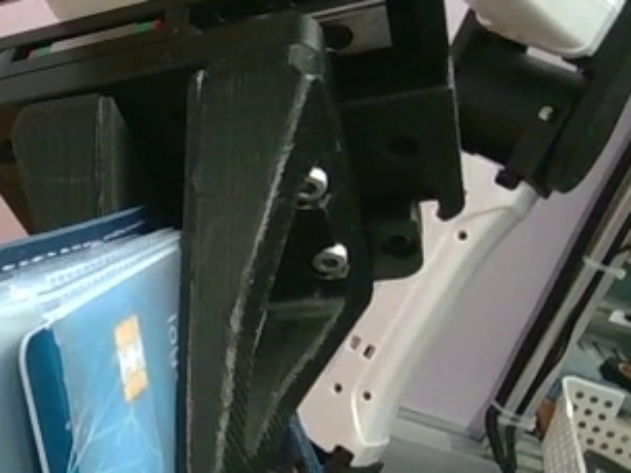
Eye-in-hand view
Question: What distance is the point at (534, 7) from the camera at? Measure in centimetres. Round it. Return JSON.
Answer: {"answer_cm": 37}

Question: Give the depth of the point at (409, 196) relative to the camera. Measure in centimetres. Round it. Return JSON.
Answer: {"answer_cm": 18}

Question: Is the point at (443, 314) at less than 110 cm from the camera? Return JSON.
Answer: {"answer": true}

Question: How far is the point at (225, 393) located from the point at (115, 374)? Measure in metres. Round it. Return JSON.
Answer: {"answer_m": 0.03}

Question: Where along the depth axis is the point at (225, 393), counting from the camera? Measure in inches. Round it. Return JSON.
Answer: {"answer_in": 5}

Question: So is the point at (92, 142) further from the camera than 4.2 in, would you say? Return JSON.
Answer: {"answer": true}

